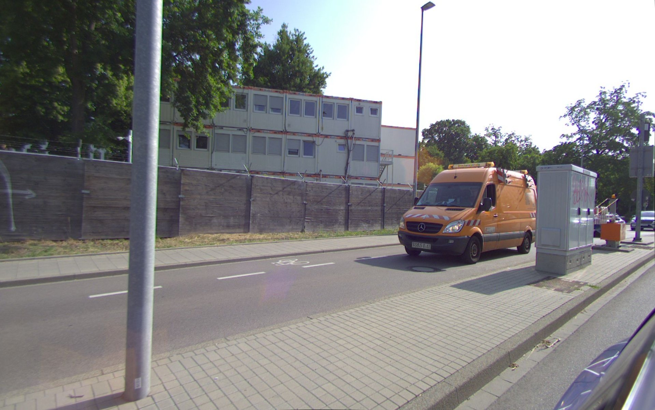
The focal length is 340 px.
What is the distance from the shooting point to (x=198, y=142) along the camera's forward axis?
28155 millimetres

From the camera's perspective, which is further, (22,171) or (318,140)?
(318,140)

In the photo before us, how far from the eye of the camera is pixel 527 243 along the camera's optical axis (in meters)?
10.8

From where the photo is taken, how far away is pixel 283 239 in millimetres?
11508

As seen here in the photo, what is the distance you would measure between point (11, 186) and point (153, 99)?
8.54 meters

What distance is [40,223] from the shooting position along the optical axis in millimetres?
8383

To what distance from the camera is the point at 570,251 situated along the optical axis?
6824 millimetres

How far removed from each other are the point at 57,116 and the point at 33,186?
20.6 metres

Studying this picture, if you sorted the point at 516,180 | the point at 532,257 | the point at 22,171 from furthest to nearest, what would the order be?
the point at 516,180
the point at 532,257
the point at 22,171

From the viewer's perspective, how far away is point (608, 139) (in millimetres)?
55201

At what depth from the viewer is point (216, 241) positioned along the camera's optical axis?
10119 mm

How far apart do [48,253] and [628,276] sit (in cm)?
1243

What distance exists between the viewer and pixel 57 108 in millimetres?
24061

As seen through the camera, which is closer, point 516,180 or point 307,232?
point 516,180

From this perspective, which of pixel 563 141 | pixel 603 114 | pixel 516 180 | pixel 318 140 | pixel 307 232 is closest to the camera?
pixel 516 180

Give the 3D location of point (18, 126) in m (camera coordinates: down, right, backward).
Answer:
(-5.54, -23.43, -26.04)

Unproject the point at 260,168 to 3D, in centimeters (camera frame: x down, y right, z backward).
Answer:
(-214, -435, -2357)

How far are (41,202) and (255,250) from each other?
17.6ft

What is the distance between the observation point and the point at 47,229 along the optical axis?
8.47 meters

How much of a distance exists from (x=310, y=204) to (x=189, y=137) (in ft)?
42.9

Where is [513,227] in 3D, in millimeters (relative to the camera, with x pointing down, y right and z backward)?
(742, 5635, -9994)

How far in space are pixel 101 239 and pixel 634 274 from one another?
13.0 metres
